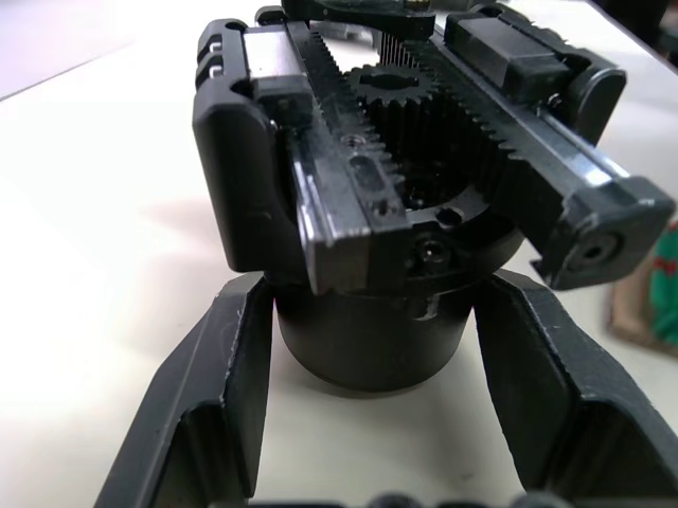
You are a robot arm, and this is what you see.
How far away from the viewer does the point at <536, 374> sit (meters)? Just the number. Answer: 0.064
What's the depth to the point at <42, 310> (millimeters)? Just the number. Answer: 110
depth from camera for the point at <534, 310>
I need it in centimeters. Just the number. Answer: 6.8
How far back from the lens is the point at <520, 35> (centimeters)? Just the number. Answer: 7.0
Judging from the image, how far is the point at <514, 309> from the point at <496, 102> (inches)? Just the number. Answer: 1.3
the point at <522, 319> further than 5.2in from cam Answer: No
